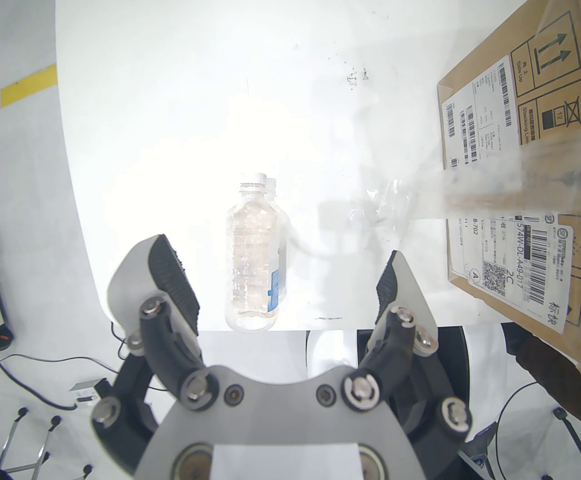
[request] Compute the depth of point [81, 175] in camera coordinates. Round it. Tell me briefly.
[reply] Looks like 30 centimeters.
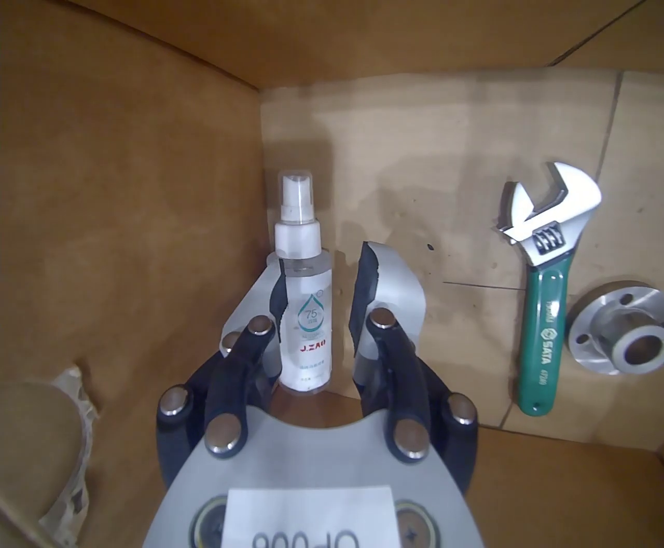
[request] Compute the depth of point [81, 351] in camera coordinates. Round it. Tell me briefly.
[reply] Looks like 7 centimeters.
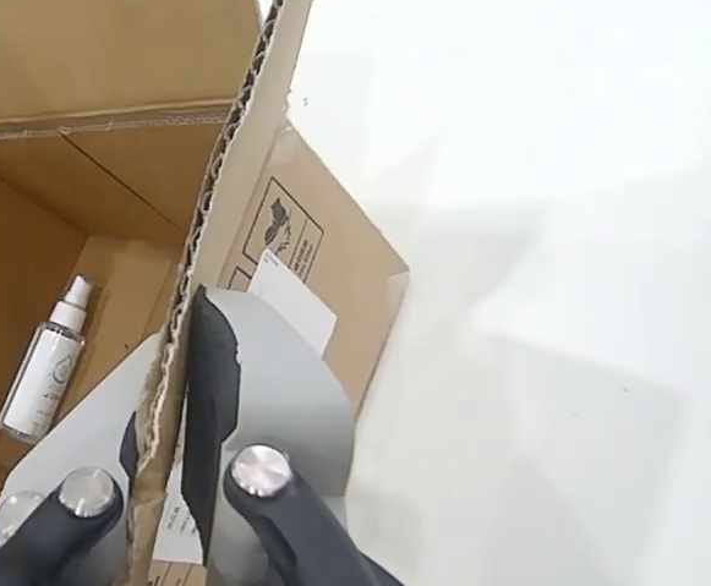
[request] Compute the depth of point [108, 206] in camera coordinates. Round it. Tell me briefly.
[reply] Looks like 38 centimeters.
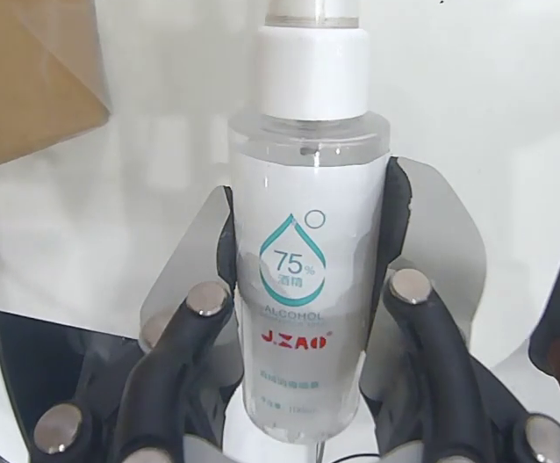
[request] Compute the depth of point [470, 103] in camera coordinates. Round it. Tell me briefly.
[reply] Looks like 12 centimeters.
